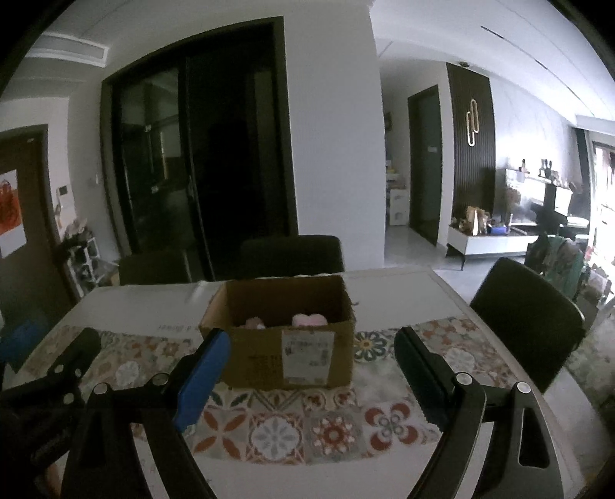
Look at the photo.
Report the depth value at the table at (391, 301). Round it. Tell me briefly.
61 centimeters.

From this vantage point, how far off is pixel (323, 321)? Round it. Tell me briefly.
Close to 36 centimeters.

What distance is the patterned tablecloth at (331, 422) from the camera at? Round it. Answer in a sentence.
I'd estimate 32 centimeters.

What's the depth to the brown cardboard box at (285, 357)? Round it. Tell me briefly.
Close to 34 centimeters.

